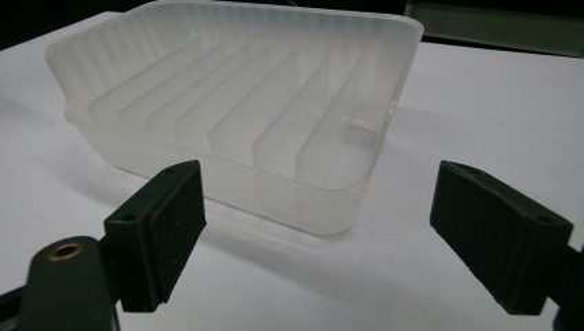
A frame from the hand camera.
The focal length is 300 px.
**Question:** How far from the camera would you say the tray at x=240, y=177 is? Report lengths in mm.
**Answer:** The z-distance from the camera to the tray at x=240, y=177 is 173 mm.

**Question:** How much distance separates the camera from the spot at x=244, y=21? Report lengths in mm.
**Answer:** From the viewpoint of this photo, the spot at x=244, y=21 is 255 mm away.

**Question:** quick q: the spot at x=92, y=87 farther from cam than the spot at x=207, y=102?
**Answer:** Yes

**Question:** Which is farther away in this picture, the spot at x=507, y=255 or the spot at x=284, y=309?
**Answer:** From the camera's viewpoint, the farther of the spot at x=507, y=255 and the spot at x=284, y=309 is the spot at x=284, y=309.

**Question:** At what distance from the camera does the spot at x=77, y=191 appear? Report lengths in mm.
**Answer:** Along the camera's viewing axis, the spot at x=77, y=191 is 230 mm out.

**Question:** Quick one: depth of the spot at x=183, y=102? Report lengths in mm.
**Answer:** In this image, the depth of the spot at x=183, y=102 is roughly 205 mm.

